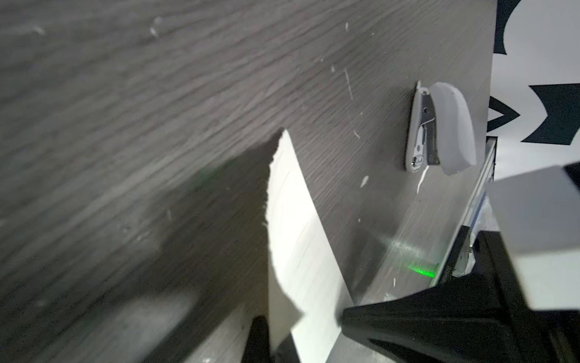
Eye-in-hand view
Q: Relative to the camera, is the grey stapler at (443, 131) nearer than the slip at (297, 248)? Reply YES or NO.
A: NO.
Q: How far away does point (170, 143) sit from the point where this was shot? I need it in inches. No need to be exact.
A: Approx. 3 inches.
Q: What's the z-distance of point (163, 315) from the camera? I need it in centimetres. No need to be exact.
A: Approx. 8 centimetres.
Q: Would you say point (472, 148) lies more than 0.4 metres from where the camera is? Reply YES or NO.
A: NO.
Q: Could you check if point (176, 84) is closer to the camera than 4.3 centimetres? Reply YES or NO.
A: NO.
